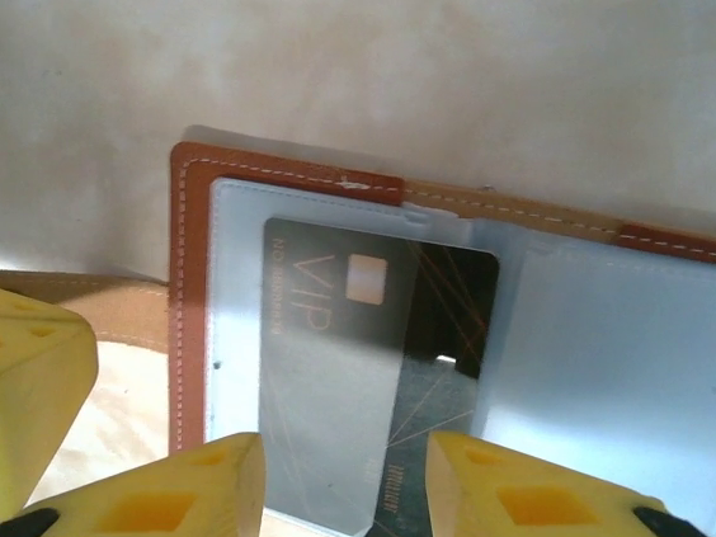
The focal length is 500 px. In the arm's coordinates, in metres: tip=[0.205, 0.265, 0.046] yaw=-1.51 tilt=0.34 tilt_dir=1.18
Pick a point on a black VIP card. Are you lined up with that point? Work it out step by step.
Black VIP card: pixel (375, 319)
Spot straight below the gripper: (384, 373)
Gap right in the image ≈ -0.003 m
Gap up in the image ≈ 0.013 m
Image right, in the arm's axes = (cos(yaw), sin(yaw)) = (cos(-1.51), sin(-1.51)) = (0.061, -0.998)
Image up, in the arm's axes = (-sin(yaw), cos(yaw)) = (0.998, 0.061)
Move = gap right × image right + gap up × image up = -0.003 × (0.061, -0.998) + 0.013 × (0.998, 0.061) = (0.013, 0.004) m
Target = tip + move = (0.205, 0.265) + (0.013, 0.004) = (0.218, 0.269) m
Length of the move = √(0.013² + 0.004²) = 0.014 m
Lined up (within 0.02 m)? 0.014 < 0.02, so yes
